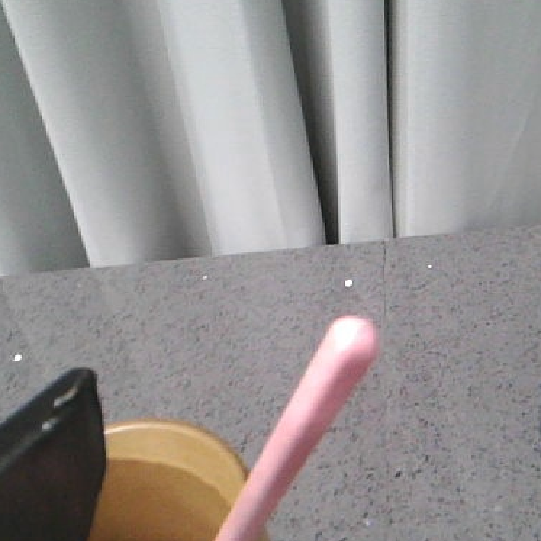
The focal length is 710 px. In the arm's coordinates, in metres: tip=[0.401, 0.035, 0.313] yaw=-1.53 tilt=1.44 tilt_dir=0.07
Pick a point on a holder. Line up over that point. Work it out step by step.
Holder: at (164, 504)
Spot straight below the gripper: (335, 414)
Gap right in the image ≈ -0.071 m
Gap up in the image ≈ 0.069 m (as if seen from straight overhead; perspective puts the point's pixel below the landing spot)
Image right, in the arm's axes = (cos(yaw), sin(yaw)) = (cos(-1.53), sin(-1.53)) = (0.041, -0.999)
Image up, in the arm's axes = (-sin(yaw), cos(yaw)) = (0.999, 0.041)
Move = gap right * image right + gap up * image up = -0.071 * (0.041, -0.999) + 0.069 * (0.999, 0.041) = (0.066, 0.074) m
Target = tip + move = (0.401, 0.035) + (0.066, 0.074) = (0.467, 0.109) m
Distance to move = sqrt(0.066^2 + 0.074^2) = 0.099 m
Lined up before the move (within 0.02 m)? 0.099 >= 0.02, so no
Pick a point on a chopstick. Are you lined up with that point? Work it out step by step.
Chopstick: at (295, 444)
Spot straight below the gripper: (335, 414)
Gap right in the image ≈ -0.011 m
Gap up in the image ≈ 0.011 m (as if seen from straight overhead; perspective puts the point's pixel below the landing spot)
Image right, in the arm's axes = (cos(yaw), sin(yaw)) = (cos(-1.53), sin(-1.53)) = (0.041, -0.999)
Image up, in the arm's axes = (-sin(yaw), cos(yaw)) = (0.999, 0.041)
Move = gap right * image right + gap up * image up = -0.011 * (0.041, -0.999) + 0.011 * (0.999, 0.041) = (0.011, 0.011) m
Target = tip + move = (0.401, 0.035) + (0.011, 0.011) = (0.412, 0.046) m
Distance to move = sqrt(0.011^2 + 0.011^2) = 0.016 m
Lined up (within 0.02 m)? 0.016 < 0.02, so yes
